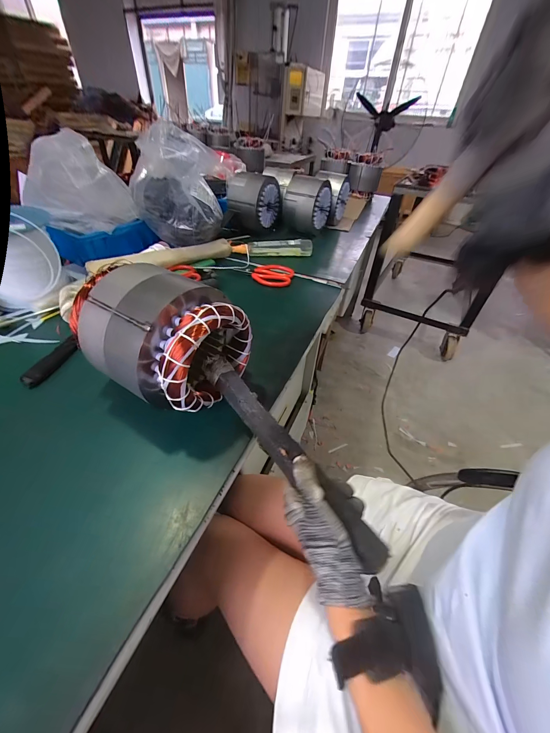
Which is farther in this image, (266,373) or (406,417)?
(406,417)

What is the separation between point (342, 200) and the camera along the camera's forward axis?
100.8 cm

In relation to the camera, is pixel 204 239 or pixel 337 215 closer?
pixel 204 239

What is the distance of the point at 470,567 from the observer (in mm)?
249

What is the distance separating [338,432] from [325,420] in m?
0.07

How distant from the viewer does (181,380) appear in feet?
0.93

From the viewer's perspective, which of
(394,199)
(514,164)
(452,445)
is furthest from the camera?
(394,199)

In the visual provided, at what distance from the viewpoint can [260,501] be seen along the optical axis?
52.1 centimetres

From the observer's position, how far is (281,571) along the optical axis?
1.330 ft

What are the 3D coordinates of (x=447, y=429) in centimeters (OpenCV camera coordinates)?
(79.0, 29.0, 129.4)

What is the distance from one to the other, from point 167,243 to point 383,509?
27.98 inches

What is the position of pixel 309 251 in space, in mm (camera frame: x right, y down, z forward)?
(94, -314, 771)

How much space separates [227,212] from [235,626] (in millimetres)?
926

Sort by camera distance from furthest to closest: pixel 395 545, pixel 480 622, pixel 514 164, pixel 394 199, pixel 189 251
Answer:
pixel 394 199, pixel 189 251, pixel 395 545, pixel 480 622, pixel 514 164

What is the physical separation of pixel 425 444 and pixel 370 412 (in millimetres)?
260

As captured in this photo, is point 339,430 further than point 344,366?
No

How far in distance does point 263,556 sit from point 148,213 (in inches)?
27.38

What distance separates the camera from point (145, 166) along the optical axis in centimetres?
59.9

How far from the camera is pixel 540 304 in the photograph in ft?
1.00

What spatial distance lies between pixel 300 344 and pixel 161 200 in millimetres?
430

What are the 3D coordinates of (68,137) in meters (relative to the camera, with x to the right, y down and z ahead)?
(-0.390, -0.433, 0.533)

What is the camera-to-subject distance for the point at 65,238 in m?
0.60

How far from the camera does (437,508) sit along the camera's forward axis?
1.402 feet
